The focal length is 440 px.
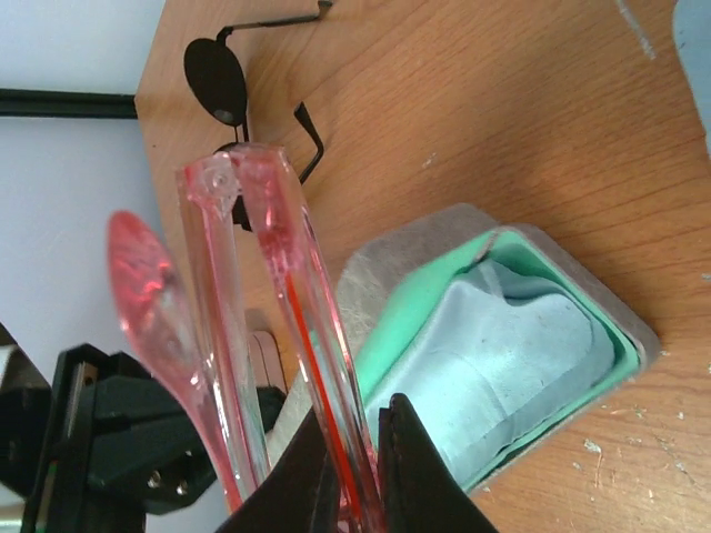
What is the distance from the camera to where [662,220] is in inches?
5.21

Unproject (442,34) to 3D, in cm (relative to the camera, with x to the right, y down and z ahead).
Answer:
(3.8, -9.9, 18.6)

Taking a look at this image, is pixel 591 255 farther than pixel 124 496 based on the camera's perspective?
No

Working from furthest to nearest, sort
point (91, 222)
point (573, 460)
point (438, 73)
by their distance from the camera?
point (91, 222), point (438, 73), point (573, 460)

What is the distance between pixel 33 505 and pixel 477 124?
0.762 feet

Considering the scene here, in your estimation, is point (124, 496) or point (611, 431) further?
point (124, 496)

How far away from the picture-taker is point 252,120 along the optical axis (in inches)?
13.45

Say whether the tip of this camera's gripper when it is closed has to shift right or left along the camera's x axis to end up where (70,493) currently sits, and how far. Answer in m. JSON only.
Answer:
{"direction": "left", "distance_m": 0.113}

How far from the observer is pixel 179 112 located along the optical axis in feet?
1.582

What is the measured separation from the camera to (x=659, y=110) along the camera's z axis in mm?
128

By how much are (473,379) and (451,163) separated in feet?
0.314

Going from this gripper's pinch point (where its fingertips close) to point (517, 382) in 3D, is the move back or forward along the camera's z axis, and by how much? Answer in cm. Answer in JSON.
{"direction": "forward", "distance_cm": 4.8}

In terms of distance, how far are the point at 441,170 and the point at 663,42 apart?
92 millimetres

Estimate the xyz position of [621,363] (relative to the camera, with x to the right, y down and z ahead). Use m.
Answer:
(0.084, 0.031, 0.135)

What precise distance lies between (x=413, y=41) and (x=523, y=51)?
0.192ft

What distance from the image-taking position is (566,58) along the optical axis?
147 millimetres

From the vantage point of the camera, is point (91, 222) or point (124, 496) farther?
point (91, 222)

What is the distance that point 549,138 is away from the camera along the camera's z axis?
0.156 m

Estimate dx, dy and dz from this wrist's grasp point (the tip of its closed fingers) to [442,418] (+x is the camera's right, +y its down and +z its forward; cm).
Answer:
(3.0, 2.2, 5.8)

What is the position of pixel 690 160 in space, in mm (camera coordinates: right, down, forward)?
(97, -30, 124)

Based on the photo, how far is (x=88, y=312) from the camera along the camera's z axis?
0.631 meters

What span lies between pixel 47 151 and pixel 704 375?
77.9cm

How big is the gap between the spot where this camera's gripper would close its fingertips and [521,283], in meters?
0.073

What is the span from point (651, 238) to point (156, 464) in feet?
0.669

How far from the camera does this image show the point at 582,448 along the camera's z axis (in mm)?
166

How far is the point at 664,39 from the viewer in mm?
124

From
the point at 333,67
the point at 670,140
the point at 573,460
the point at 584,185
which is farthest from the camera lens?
the point at 333,67
